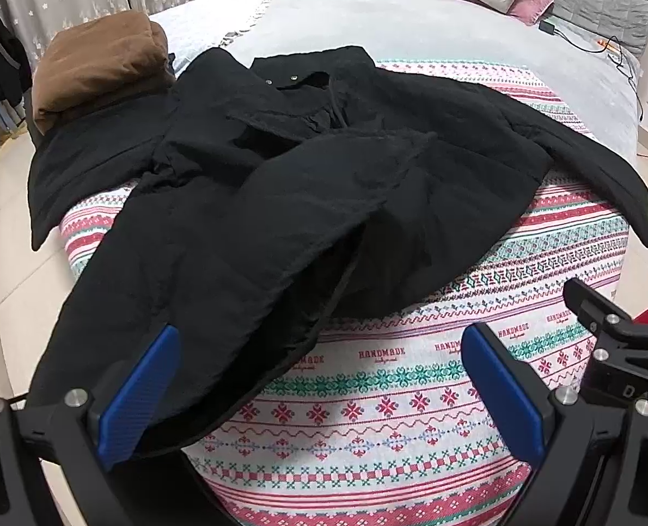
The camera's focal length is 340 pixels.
**What is the direct line distance between the spot at (320, 38) and the spot at (315, 35) (cm)? Answer in a sentence.**
distance from the spot at (320, 38) to the spot at (315, 35) is roughly 3.2 cm

**bed visible? (Y/N)**
Y

**Find the depth of the spot at (601, 231). Use cm. Answer in a sentence.**
From the look of it, the spot at (601, 231) is 35.4 cm from the camera.

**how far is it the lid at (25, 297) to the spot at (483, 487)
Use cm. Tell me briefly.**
I don't see the lid anywhere in the frame.

